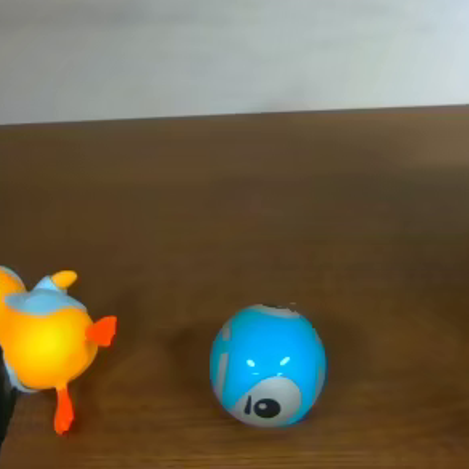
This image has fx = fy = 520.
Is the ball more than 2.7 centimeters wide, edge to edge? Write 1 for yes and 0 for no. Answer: 1
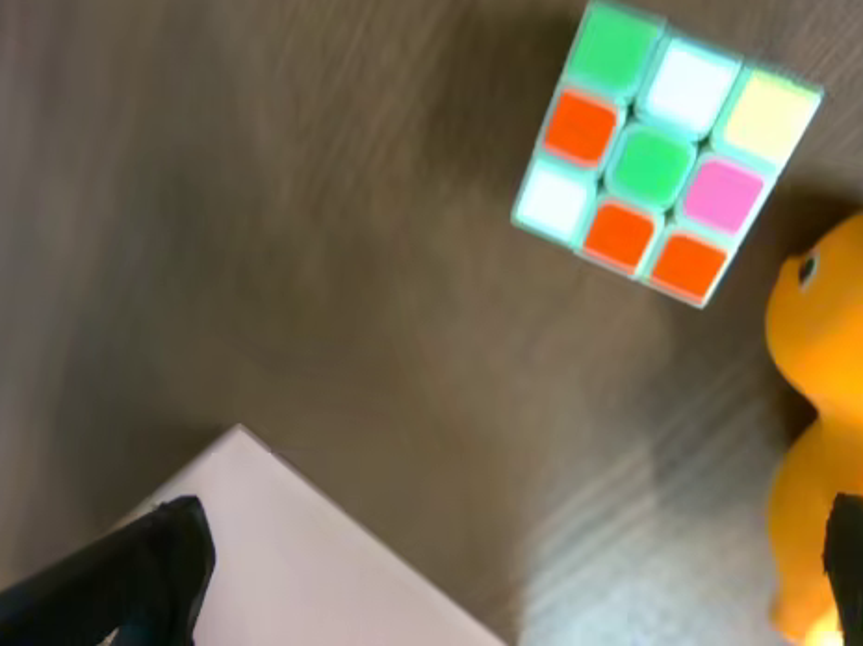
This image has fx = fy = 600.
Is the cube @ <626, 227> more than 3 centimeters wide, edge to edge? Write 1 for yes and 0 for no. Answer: 0
